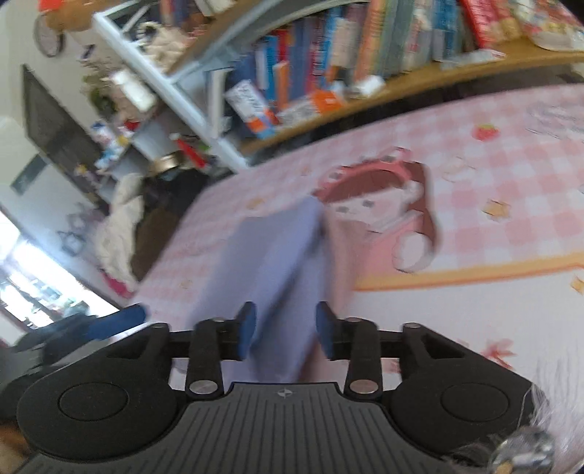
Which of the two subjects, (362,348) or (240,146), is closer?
(362,348)

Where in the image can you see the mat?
(511, 153)

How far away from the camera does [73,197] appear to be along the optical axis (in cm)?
201.0

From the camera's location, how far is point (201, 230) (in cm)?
59.9

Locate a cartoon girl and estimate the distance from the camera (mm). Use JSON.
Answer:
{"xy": [380, 197], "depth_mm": 308}

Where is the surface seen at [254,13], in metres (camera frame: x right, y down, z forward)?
(-0.060, -0.490, 0.425)

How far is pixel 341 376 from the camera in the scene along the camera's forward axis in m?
0.193

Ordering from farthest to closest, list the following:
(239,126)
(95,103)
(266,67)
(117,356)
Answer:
(95,103) > (239,126) > (266,67) > (117,356)

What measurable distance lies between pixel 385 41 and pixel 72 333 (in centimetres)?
60.0

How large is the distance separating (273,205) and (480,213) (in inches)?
12.85

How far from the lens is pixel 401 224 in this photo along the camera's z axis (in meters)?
0.262

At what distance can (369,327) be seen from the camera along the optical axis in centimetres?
8.8

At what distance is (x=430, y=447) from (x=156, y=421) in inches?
2.11

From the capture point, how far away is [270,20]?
1.788ft

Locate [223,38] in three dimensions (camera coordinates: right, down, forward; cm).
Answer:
(-13.9, -48.4, 50.1)

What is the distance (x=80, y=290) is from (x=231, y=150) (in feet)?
8.197

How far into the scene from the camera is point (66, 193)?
6.418ft

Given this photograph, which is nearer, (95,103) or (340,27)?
(340,27)

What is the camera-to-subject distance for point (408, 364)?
6.9cm
